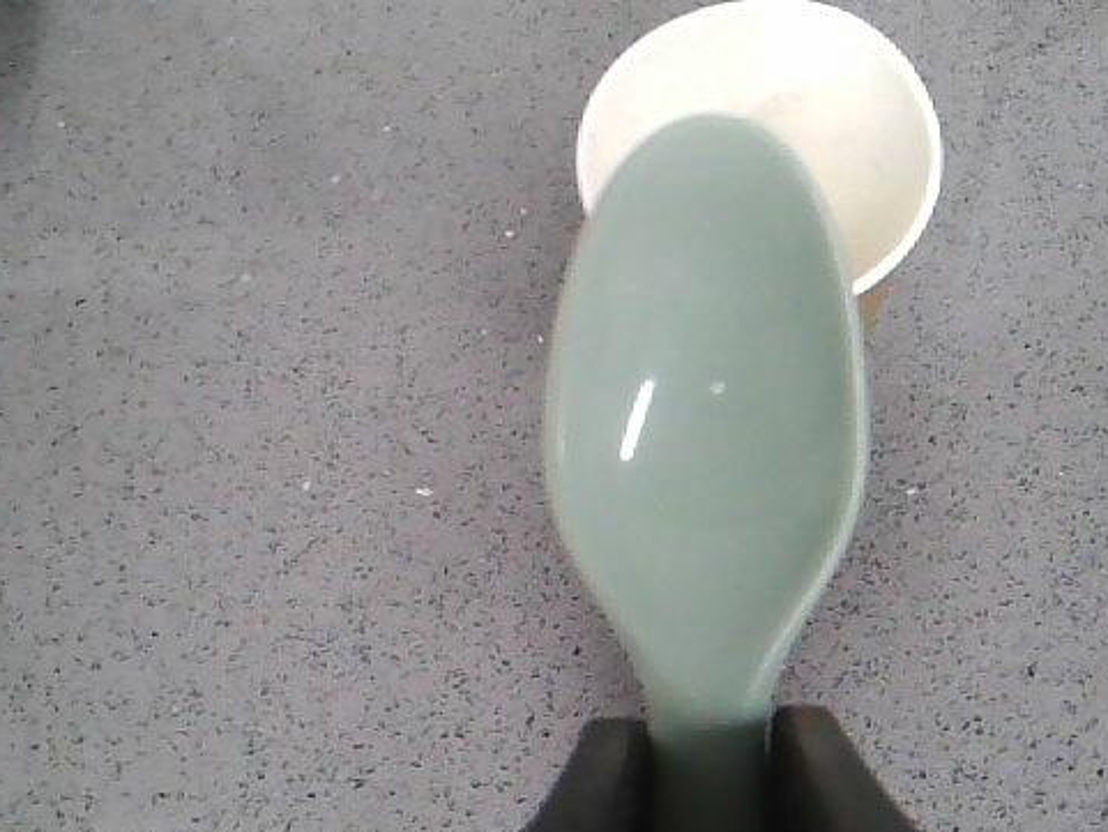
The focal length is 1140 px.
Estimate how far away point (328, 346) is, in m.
0.407
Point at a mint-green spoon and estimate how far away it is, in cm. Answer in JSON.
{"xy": [703, 439], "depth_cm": 13.6}
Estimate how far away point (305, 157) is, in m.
0.435
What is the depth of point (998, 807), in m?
0.343
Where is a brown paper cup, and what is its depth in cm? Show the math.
Position in the image: (878, 125)
Opposite edges: (602, 77), (940, 179)
Size in the image = sqrt((940 - 602)**2 + (179 - 77)**2) = 353 px
Physical size ~ 8.7 cm
Distance = focal length * physical size / size in the image = 1140 * 8.7 / 353 = 28.1 cm
